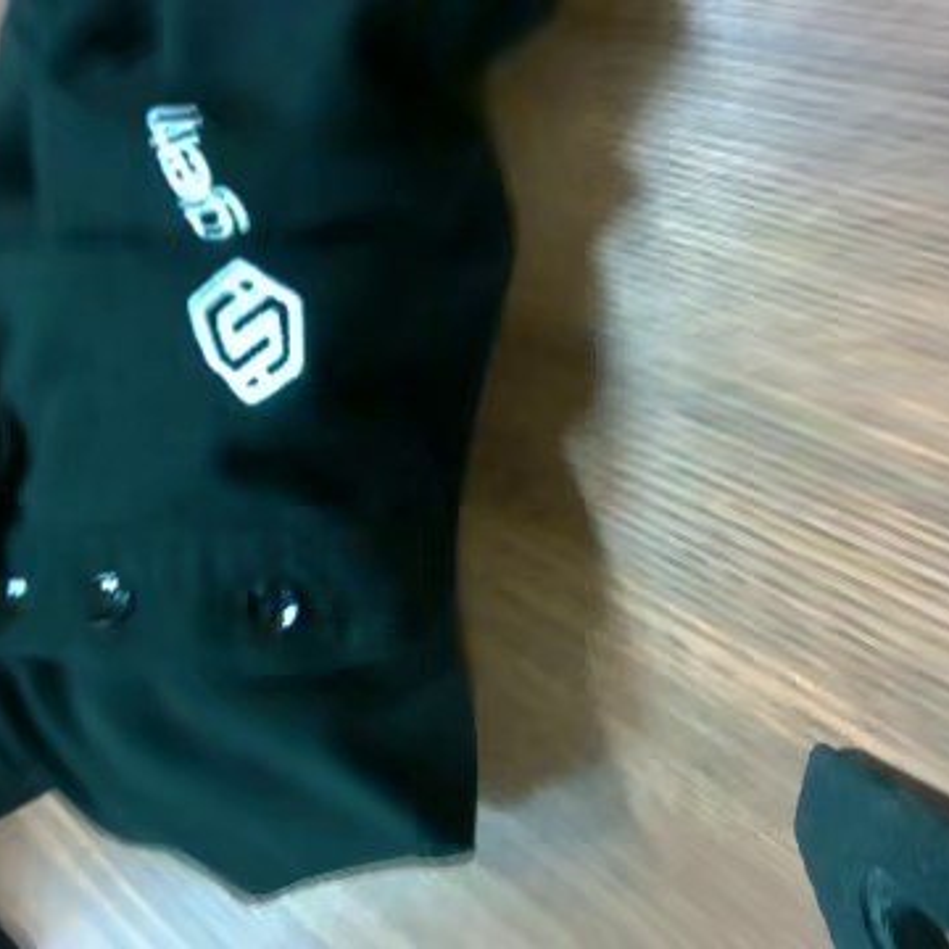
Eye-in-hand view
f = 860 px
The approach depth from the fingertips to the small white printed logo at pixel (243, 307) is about 75 millimetres.
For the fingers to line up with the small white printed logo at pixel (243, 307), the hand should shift 29 millimetres left.
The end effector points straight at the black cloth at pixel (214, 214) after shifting 34 millimetres left and 51 millimetres up.
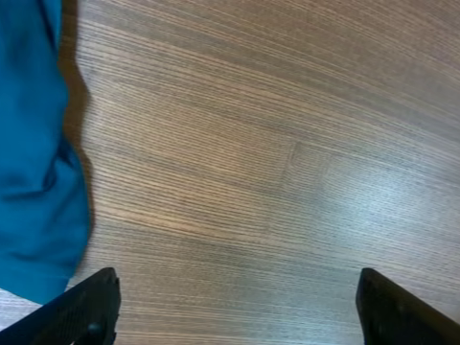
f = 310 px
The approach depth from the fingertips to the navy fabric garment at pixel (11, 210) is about 87 millimetres.
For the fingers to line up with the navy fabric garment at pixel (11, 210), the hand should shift 139 millimetres left.
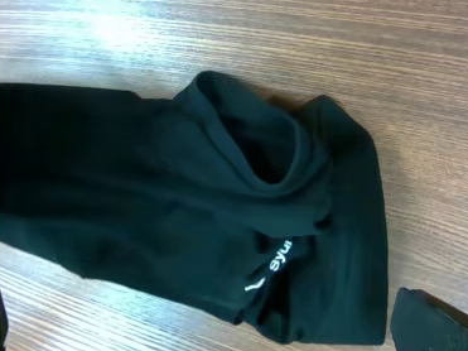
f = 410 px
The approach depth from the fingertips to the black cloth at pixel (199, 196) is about 213 millimetres.
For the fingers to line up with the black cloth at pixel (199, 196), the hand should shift 8 millimetres left.
